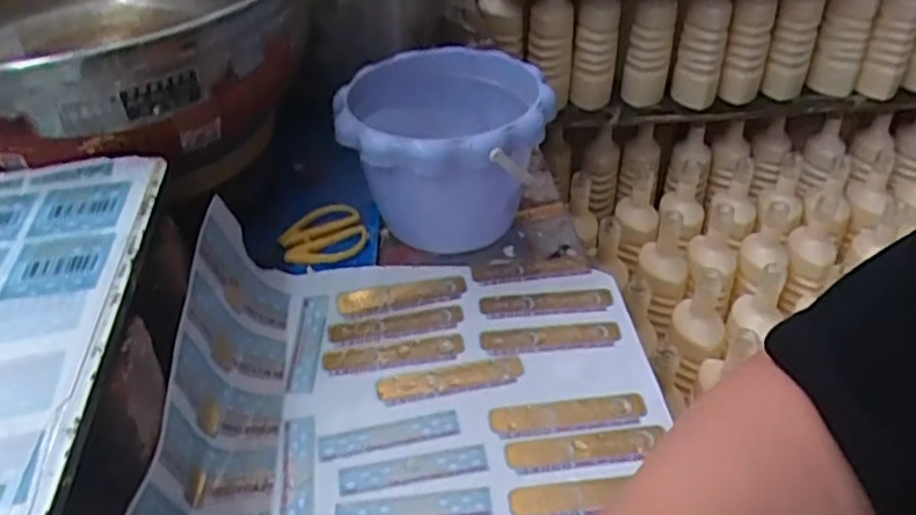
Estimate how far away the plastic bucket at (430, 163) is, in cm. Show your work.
Endpoints: (333, 114), (556, 114)
Real size ≈ 17.3 cm
Apparent size = 556 - 333 = 223 px
Focal length ≈ 730 px
Distance = focal length * real size / apparent size = 730 * 17.3 / 223 = 56.6 cm
